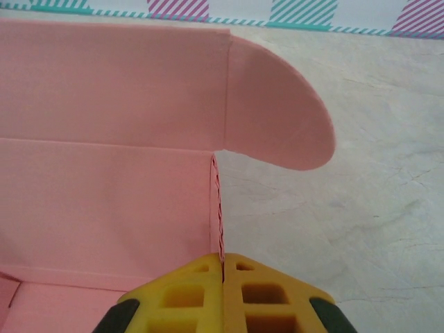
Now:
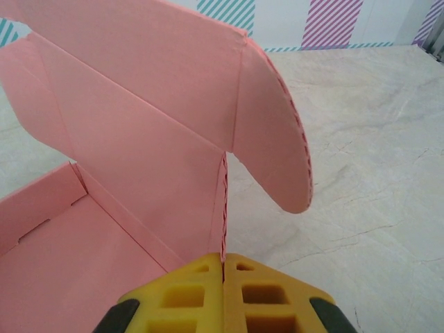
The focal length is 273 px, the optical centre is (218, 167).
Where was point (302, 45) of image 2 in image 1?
[393, 28]
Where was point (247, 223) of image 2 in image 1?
[292, 247]
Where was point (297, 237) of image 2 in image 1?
[343, 276]
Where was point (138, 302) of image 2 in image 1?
on the gripper
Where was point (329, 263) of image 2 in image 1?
[373, 314]
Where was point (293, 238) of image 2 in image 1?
[338, 276]
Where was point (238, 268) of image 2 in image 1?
on the gripper
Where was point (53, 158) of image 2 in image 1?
hidden
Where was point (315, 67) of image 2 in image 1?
[404, 63]
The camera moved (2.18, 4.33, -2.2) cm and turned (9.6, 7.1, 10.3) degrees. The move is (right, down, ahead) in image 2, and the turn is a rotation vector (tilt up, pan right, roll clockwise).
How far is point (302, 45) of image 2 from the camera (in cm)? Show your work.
In image 1: (393, 28)
Lens distortion: small
Without the rotation = (393, 28) rotated by (-9.6, -7.1, -10.3) degrees = (319, 66)
Disparity in y = 66 − 45 = 21 px
Pixels from centre = 66 − 167 = -101 px
Depth = (focal length × move down − pixels from centre × move ahead) ÷ disparity = (273 × 4.33 − (-101) × (-2.2)) ÷ 21 = (1182.09 − 222.2) ÷ 21 = 959.89 ÷ 21 = 45.7 cm
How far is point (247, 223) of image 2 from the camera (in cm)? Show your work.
In image 1: (292, 247)
Lens distortion: small
Without the rotation = (292, 247) rotated by (-9.6, -7.1, -10.3) degrees = (278, 284)
Disparity in y = 284 − 223 = 61 px
Pixels from centre = 284 − 167 = 117 px
Depth = (focal length × move down − pixels from centre × move ahead) ÷ disparity = (273 × 4.33 − 117 × (-2.2)) ÷ 61 = (1182.09 − (-257.4)) ÷ 61 = 1439.49 ÷ 61 = 23.6 cm
